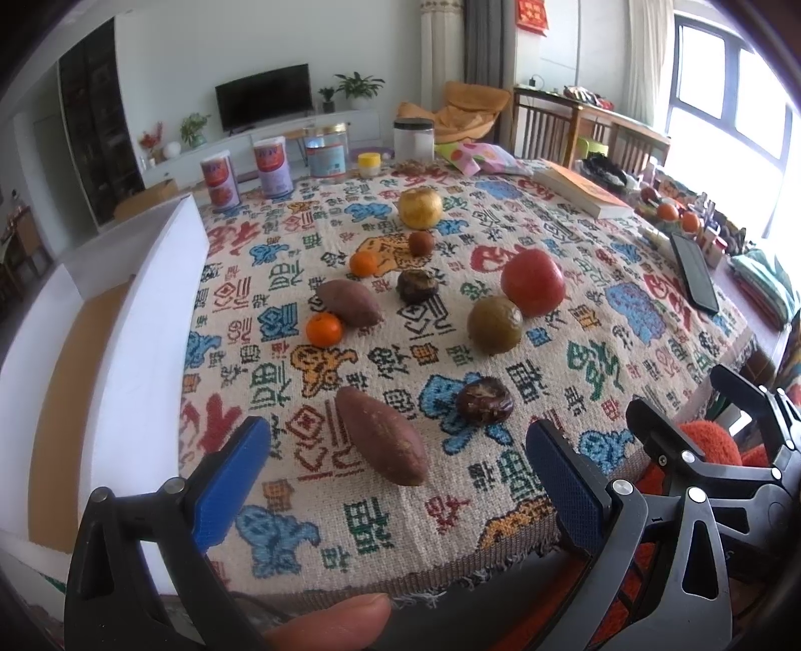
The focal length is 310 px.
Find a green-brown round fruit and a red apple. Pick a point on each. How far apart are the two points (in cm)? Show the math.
Green-brown round fruit: pixel (494, 324), depth ≈ 24.4 cm
Red apple: pixel (532, 282), depth ≈ 26.4 cm
Gap across the image ≈ 6.0 cm
Depth gap = 26.4 − 24.4 = 2.0 cm
Total distance = √(gap across the image² + depth gap²) = √(6.0² + 2.0²) = 6.3 cm
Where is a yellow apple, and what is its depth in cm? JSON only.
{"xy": [419, 207], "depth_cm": 39.1}
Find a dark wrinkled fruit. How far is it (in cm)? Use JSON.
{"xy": [484, 401], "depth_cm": 20.9}
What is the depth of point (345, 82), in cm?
210.1
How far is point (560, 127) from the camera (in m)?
1.576
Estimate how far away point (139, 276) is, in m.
0.213
